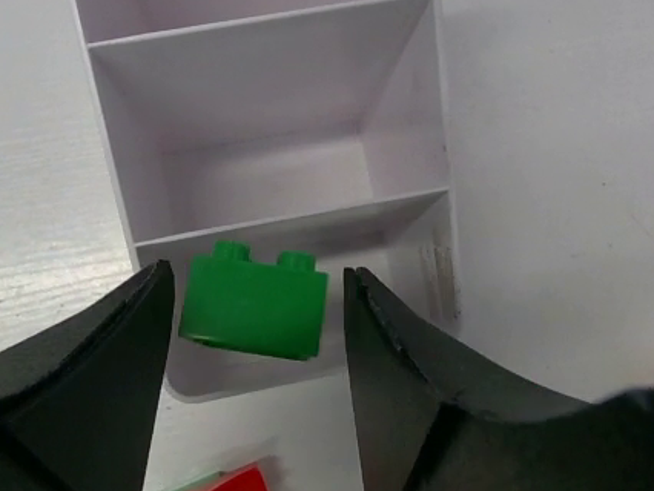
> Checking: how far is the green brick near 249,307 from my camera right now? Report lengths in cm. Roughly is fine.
approximately 14 cm
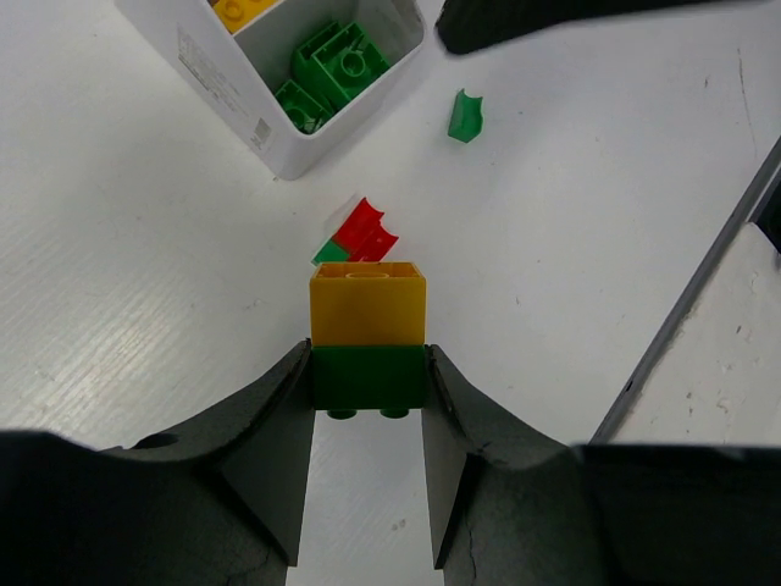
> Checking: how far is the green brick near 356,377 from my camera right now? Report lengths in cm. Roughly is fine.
approximately 13 cm
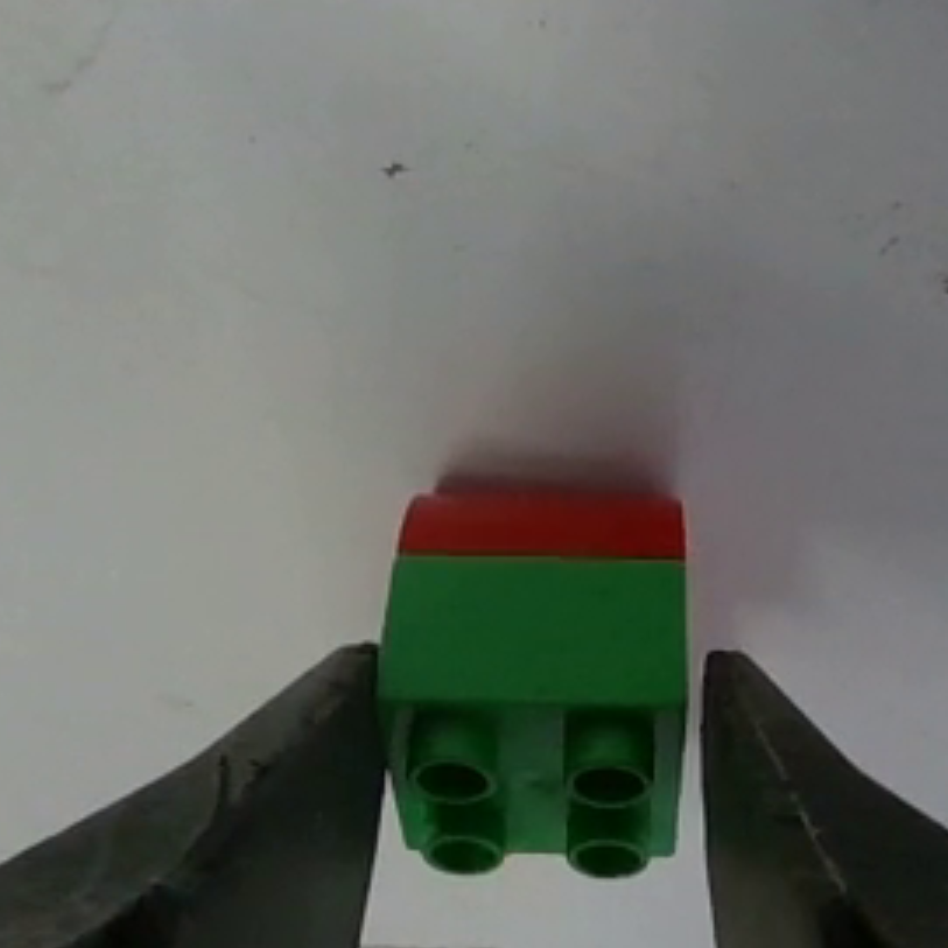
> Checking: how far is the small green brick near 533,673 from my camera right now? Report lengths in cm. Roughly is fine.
approximately 14 cm
